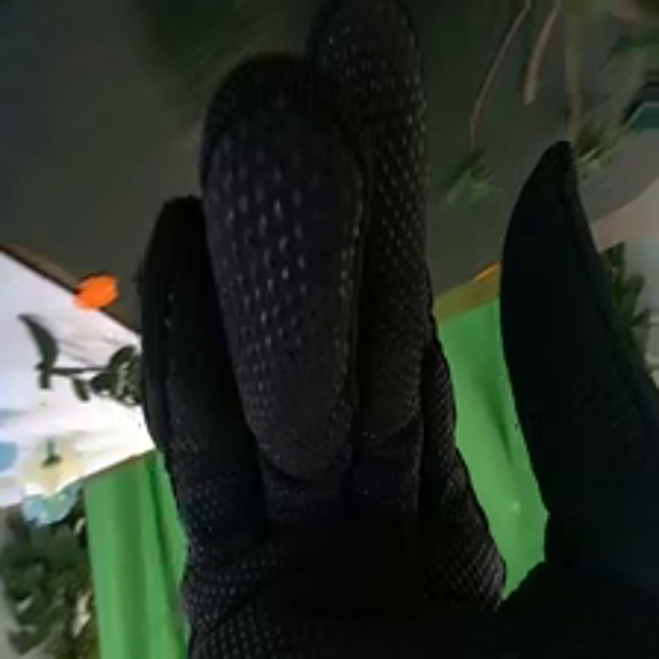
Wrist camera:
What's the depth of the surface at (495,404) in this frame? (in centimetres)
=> 115 cm
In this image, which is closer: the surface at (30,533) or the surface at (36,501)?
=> the surface at (36,501)
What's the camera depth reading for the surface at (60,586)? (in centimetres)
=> 240 cm
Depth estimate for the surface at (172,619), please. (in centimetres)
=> 125 cm
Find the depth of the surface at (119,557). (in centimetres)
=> 126 cm
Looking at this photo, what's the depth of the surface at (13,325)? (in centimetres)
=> 15 cm
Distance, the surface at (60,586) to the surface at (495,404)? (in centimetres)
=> 299 cm
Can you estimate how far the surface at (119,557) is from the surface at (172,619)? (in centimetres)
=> 25 cm
